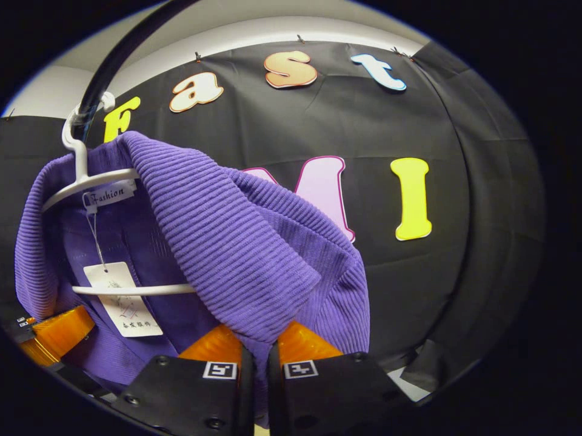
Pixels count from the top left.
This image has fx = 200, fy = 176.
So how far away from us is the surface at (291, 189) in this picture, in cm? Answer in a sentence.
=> From the viewpoint of this photo, the surface at (291, 189) is 53.4 centimeters away.
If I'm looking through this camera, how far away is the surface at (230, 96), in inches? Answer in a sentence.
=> Measured from the camera, the surface at (230, 96) is 20.8 inches away.
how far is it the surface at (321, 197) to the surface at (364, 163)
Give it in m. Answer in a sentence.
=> The surface at (321, 197) and the surface at (364, 163) are 0.180 meters apart.
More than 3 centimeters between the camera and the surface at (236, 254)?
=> Yes.
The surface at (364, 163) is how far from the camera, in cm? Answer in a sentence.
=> The surface at (364, 163) lies at roughly 52.6 centimeters from the camera.
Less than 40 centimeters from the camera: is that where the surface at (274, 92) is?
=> No.
